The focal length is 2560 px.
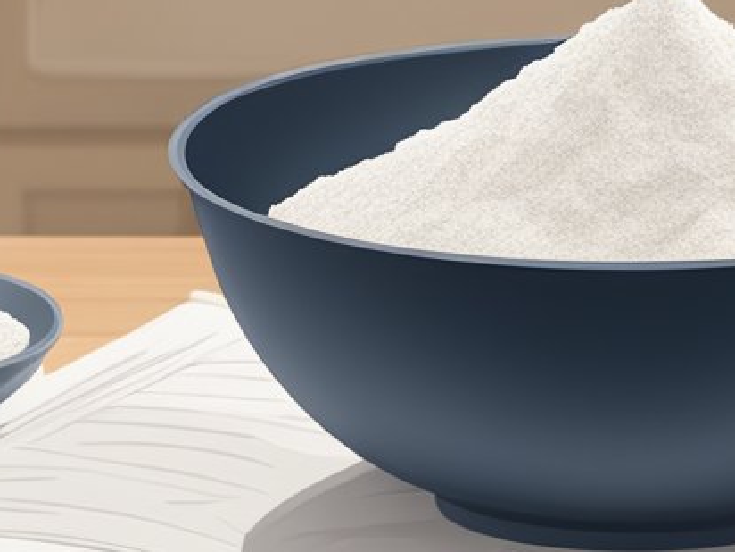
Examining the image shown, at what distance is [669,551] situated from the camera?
0.90 meters

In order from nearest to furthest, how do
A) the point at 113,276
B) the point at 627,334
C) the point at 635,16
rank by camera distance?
the point at 627,334, the point at 635,16, the point at 113,276

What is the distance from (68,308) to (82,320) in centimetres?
3

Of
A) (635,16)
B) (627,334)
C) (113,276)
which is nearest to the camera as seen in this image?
(627,334)

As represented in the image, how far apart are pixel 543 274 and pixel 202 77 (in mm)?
2111

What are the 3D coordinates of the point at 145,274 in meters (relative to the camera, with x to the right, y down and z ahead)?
(-0.11, 0.00, 1.32)

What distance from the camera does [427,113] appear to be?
44.2 inches

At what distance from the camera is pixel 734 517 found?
89 cm

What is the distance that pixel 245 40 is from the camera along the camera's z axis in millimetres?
2898

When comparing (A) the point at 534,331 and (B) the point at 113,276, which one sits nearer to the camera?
(A) the point at 534,331

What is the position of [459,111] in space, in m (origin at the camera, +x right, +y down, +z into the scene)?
(0.04, -0.07, 1.13)

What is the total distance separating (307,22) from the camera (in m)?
2.90

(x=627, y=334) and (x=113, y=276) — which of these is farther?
(x=113, y=276)

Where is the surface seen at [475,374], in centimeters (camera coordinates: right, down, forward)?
(4, 3, 84)

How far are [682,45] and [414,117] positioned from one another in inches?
7.6

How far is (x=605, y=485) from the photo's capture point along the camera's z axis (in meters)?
0.86

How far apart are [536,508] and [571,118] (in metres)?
0.15

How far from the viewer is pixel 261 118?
1061 millimetres

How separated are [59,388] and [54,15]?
1847 mm

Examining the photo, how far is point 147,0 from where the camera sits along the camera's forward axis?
2.89m

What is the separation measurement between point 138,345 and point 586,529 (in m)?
0.32

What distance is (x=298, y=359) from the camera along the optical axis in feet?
2.90
